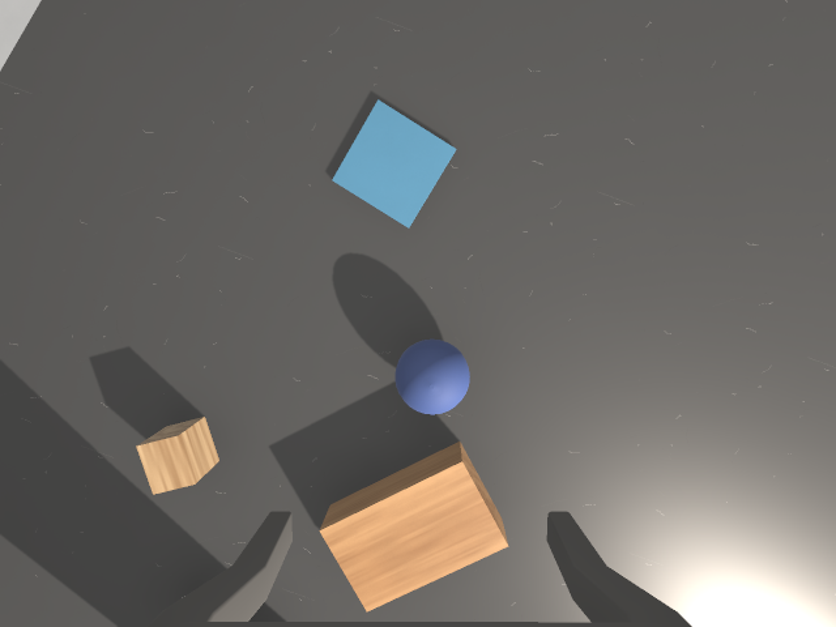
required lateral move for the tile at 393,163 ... left
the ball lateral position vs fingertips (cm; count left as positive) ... -0.7
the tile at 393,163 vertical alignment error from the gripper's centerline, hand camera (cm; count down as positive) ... -13.2
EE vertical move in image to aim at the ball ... up
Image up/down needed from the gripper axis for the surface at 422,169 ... up
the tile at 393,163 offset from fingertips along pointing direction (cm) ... 15.5
